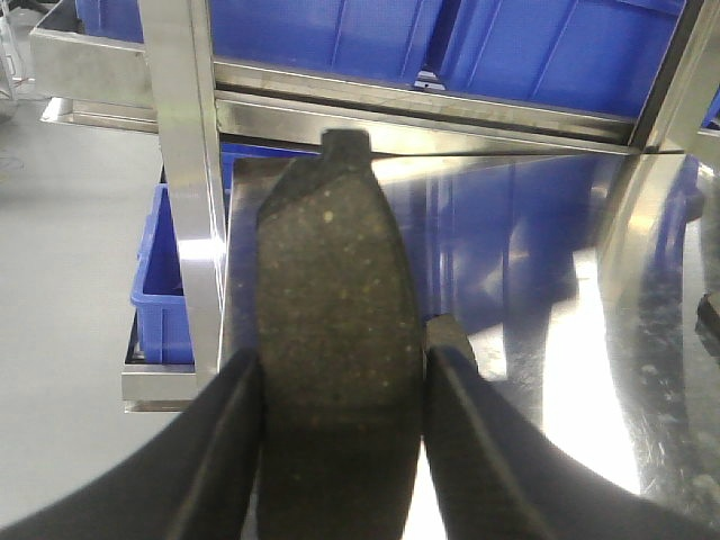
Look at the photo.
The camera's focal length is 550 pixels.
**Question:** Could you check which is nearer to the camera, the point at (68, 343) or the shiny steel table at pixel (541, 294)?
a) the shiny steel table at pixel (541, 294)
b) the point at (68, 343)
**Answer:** a

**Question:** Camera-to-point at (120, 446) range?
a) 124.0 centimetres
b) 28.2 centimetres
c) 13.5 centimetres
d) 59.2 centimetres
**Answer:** a

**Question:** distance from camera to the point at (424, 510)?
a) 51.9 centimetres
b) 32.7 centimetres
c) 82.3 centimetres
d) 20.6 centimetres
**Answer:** b

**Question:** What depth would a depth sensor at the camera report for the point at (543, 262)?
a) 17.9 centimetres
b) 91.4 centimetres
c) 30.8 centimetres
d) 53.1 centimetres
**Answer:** d

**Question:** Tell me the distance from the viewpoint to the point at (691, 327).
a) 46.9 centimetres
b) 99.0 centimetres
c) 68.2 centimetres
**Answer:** a

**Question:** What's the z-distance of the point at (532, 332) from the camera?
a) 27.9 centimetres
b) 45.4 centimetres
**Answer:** b

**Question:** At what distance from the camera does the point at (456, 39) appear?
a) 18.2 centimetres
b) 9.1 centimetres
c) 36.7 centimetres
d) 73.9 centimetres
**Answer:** d

